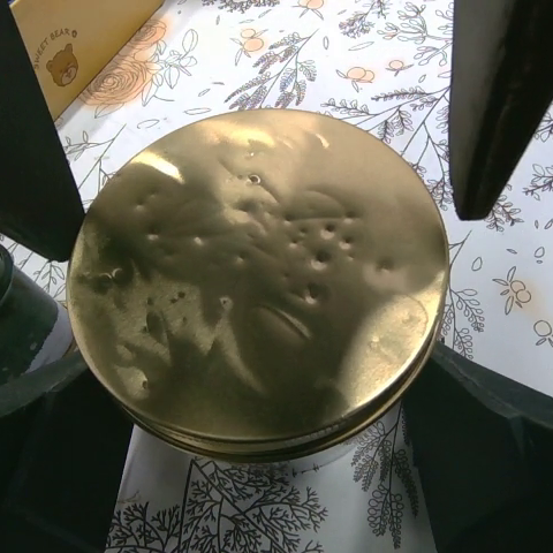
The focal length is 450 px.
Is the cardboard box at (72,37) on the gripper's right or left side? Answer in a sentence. From the hand's current position, the cardboard box at (72,37) is to the left.
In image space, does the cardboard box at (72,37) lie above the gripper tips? Yes.
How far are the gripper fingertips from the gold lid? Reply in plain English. Straight-line range from the fingertips to the gold lid: 6.1 cm.
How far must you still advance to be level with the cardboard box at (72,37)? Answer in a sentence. The along-axis distance from the fingertips to the cardboard box at (72,37) works out to 14.8 cm.
